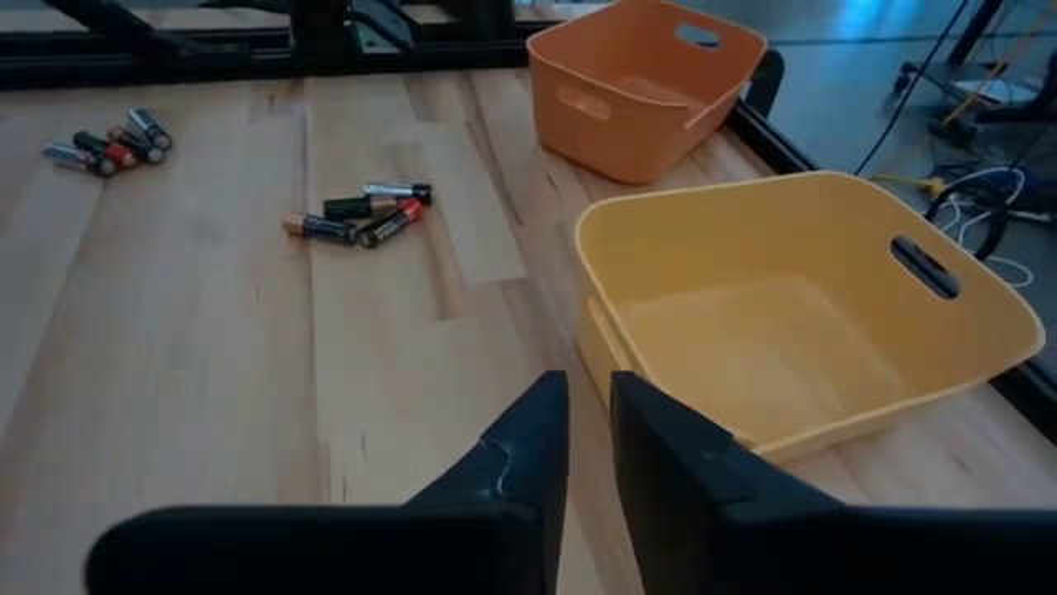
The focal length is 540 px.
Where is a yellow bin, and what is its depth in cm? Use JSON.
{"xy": [753, 299], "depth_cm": 35.2}
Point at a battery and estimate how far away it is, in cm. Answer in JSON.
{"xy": [68, 156], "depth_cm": 37.9}
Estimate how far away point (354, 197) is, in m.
0.370
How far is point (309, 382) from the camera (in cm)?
28.3
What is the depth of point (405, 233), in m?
0.369
